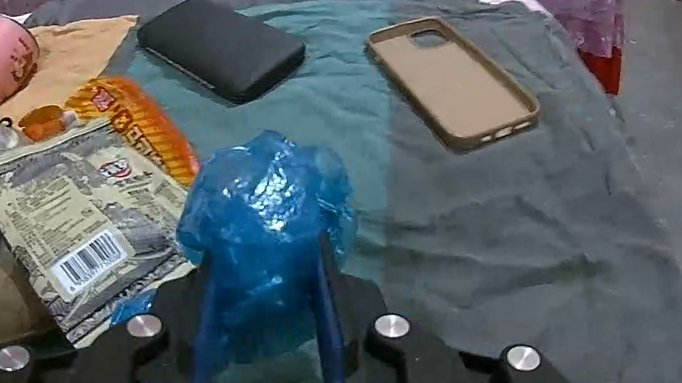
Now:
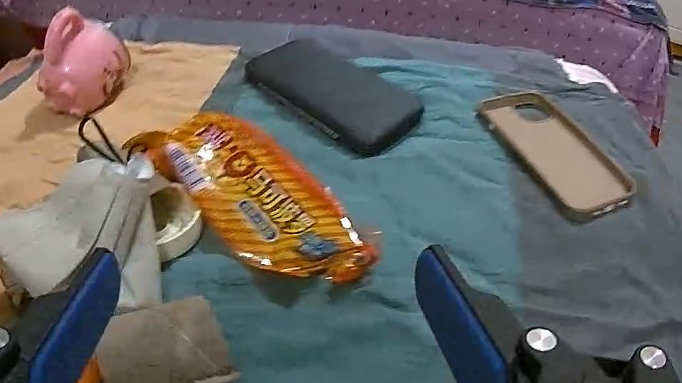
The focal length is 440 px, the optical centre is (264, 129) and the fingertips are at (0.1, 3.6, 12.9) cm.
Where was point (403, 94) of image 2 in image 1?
[285, 37]
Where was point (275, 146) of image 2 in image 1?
[151, 103]
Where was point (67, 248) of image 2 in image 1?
out of view
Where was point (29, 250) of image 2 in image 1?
out of view
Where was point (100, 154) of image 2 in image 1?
out of view
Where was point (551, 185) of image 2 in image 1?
[433, 113]
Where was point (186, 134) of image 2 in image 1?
[77, 103]
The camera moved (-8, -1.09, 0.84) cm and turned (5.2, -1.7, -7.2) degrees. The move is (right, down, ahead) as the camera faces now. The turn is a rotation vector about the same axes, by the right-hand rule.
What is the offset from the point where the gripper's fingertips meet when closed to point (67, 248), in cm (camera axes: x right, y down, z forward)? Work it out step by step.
In image 1: out of view, so can't triangulate
Estimated depth ≈ 19.2 cm
Right of the camera ≈ -9.6 cm
Down from the camera ≈ 5.8 cm
From the fingertips = (right, down, depth) − fingertips = (-9.6, 5.8, 19.2) − (0.1, 3.6, 12.9) = (-9.7, 2.2, 6.3) cm
Between the fingers? no
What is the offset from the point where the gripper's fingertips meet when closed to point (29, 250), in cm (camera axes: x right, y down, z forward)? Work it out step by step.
In image 1: out of view, so can't triangulate
Estimated depth ≈ 18.7 cm
Right of the camera ≈ -11.5 cm
Down from the camera ≈ 6.0 cm
From the fingertips = (right, down, depth) − fingertips = (-11.5, 6.0, 18.7) − (0.1, 3.6, 12.9) = (-11.6, 2.4, 5.8) cm
Between the fingers? no
